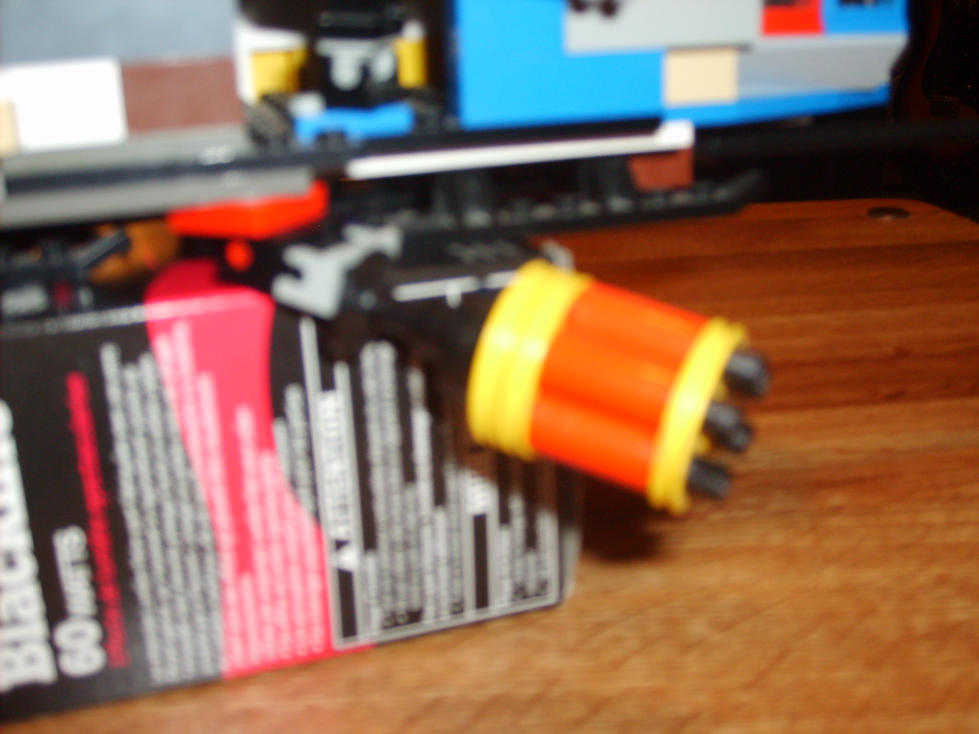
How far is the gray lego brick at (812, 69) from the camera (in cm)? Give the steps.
Edge pixels: (738, 64), (900, 53)
Real span ≈ 2.5 cm
Apparent span = √((900 - 738)² + (64 - 53)²) = 162 px
Focal length ≈ 1210 px
Distance from the camera = focal length × real span / apparent span = 1210 × 2.5 / 162 = 18.7 cm
